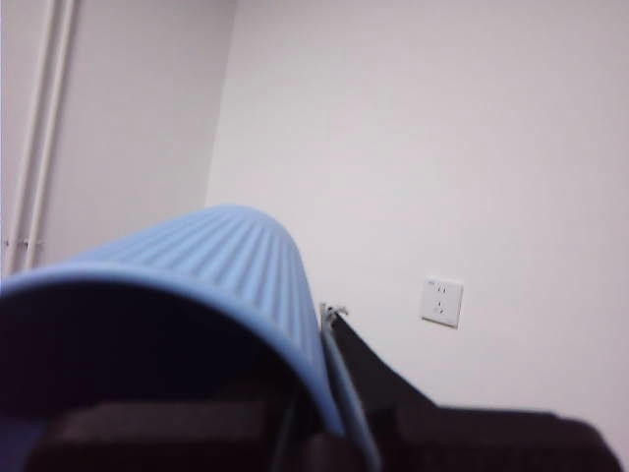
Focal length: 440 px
the spot at (582, 358) z-depth (centimeters): 76
the ribbed cup @ (197, 285) depth value (centimeters): 8
